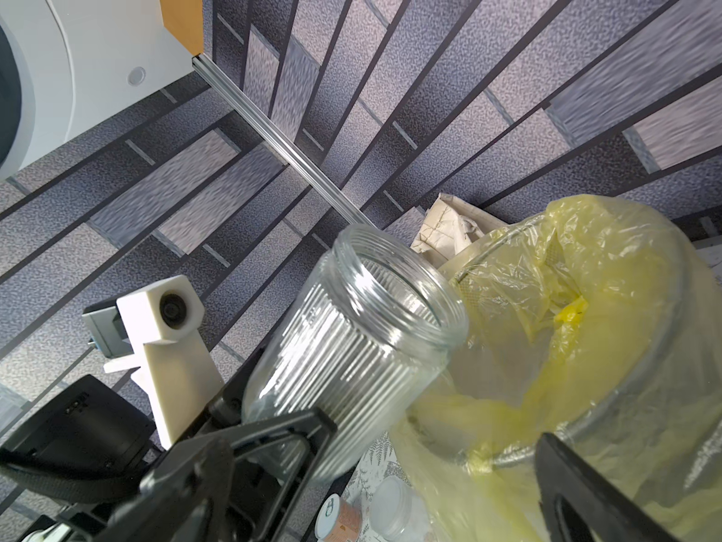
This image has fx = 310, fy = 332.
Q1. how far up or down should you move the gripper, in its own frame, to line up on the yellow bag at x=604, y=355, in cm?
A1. down by 2.3

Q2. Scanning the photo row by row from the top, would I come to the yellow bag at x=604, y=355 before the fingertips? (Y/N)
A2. Y

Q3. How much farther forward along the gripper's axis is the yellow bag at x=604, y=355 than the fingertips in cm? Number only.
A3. 7.1

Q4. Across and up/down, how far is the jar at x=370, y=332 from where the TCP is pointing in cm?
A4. left by 0.5, up by 0.9

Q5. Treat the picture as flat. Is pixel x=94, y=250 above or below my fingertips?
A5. above

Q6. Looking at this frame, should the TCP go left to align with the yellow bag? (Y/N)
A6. N

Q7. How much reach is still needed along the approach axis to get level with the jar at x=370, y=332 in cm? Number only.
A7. 4.6

